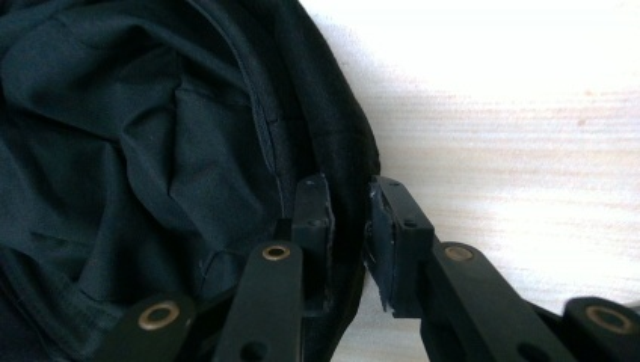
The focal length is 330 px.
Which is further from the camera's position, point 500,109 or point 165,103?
point 165,103

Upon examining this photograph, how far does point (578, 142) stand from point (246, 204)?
14.6cm

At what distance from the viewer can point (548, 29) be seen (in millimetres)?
133

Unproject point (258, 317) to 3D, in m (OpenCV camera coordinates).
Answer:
(-0.010, 0.023, 0.055)

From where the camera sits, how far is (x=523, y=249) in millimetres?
143

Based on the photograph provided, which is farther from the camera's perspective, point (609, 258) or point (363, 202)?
point (609, 258)

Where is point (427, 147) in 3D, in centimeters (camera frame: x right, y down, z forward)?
(5.0, -1.5, 15.1)

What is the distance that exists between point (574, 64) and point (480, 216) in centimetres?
7.2

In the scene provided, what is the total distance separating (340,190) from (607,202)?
11.4 centimetres

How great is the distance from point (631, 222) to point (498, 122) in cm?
6.5

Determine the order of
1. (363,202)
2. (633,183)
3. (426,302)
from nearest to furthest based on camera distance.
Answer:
1. (426,302)
2. (363,202)
3. (633,183)

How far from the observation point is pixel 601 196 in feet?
0.44

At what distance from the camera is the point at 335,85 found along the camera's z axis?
0.372 feet

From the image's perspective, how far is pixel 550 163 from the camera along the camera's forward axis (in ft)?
0.45

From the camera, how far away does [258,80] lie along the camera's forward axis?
112mm

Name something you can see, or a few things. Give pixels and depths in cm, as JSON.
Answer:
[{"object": "hat", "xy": [153, 113], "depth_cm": 16.6}]

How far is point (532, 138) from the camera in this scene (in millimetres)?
139

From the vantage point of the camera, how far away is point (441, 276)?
2.60 inches
